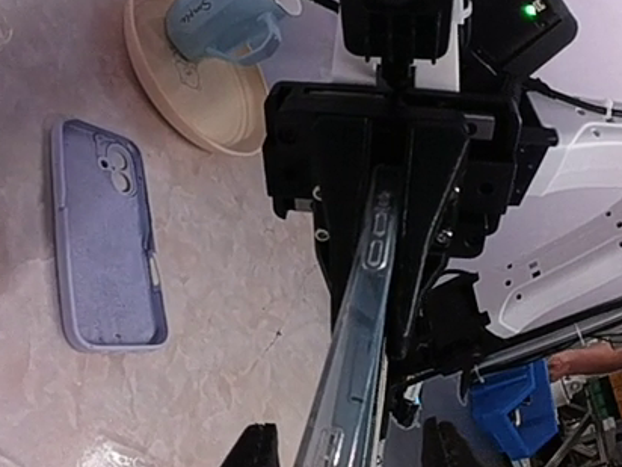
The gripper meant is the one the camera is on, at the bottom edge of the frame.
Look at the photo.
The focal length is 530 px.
- How far must the end effector move forward until its tips are level with the blue cup? Use m. Answer in JSON.
- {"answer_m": 0.391}
- Check whether the end effector's approach axis comes within 0.04 m of the blue cup. Answer in JSON.
- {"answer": false}
- Tell me if the phone case at (112, 304) is further right than the fingers. Answer in JSON.
- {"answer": false}
- how far till the fingertips are even with the phone case at (112, 304)
Use m. Answer in JSON.
- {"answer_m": 0.170}
